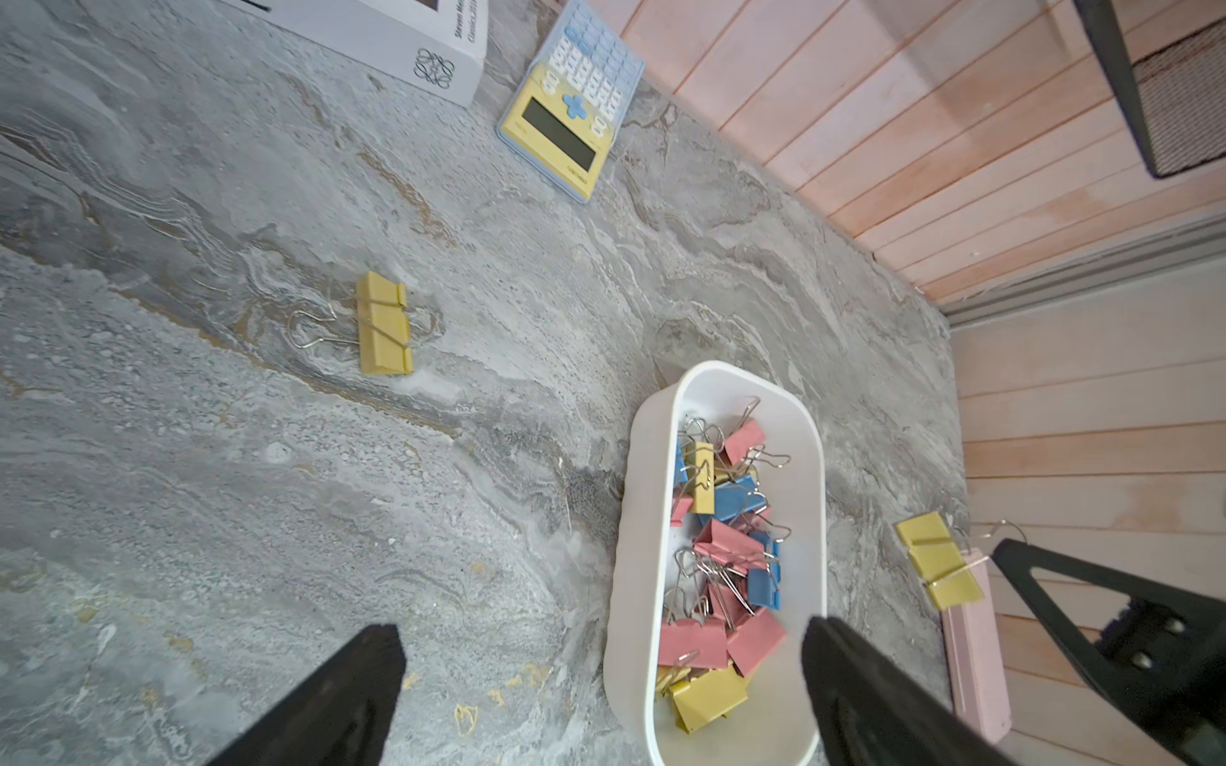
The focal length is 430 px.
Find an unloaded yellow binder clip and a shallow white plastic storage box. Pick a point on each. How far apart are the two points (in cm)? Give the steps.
Unloaded yellow binder clip: pixel (385, 349), depth ≈ 23.1 cm
Shallow white plastic storage box: pixel (768, 732), depth ≈ 30.0 cm
Offset across the image ≈ 33.8 cm
Depth offset = 30.0 - 23.1 = 6.9 cm
Distance = √(offset across the image² + depth offset²) = √(33.8² + 6.9²) = 34.5 cm
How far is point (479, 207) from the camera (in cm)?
29.2
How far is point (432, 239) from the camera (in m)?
0.272
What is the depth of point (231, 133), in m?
0.225
